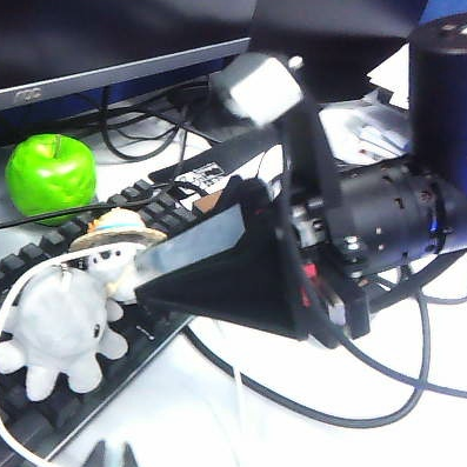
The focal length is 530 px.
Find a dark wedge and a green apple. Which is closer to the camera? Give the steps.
Dark wedge: pixel (146, 284), depth ≈ 28.4 cm
Green apple: pixel (52, 175), depth ≈ 45.8 cm
Depths: 28.4 < 45.8
Closer to the camera: dark wedge
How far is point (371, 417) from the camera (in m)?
0.41
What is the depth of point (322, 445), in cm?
38.0
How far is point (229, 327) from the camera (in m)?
0.46
